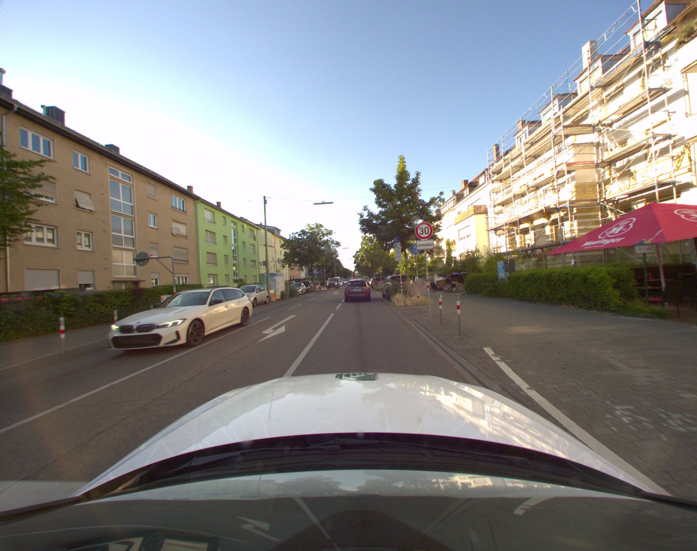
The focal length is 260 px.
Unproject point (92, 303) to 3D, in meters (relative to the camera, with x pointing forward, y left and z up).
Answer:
(11.20, 11.19, -1.27)

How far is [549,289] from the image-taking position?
29.9 ft

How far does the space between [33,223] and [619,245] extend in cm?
2759

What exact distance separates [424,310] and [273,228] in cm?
5771

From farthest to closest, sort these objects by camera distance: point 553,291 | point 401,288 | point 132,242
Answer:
point 132,242 > point 401,288 > point 553,291

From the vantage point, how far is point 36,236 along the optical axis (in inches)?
613

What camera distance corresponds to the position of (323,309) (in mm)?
13184

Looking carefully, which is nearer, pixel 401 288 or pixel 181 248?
pixel 401 288

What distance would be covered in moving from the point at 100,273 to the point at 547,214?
103 ft

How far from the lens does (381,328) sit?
740cm

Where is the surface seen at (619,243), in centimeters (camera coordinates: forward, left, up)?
(737, -753, 84)

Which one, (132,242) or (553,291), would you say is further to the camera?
(132,242)

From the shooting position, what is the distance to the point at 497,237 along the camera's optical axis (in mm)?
26154

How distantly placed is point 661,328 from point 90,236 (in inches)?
1131

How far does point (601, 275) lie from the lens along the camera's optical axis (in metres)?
6.97

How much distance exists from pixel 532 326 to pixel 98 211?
27.1 metres

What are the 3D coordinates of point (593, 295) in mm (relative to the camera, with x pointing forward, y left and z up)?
(7433, -6845, -617)

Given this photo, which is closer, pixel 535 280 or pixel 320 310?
pixel 535 280

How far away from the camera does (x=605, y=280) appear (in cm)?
688

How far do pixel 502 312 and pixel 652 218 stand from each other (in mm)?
4619

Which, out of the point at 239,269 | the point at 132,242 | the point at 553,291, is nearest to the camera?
the point at 553,291

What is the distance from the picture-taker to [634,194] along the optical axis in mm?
12898

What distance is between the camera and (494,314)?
841 centimetres
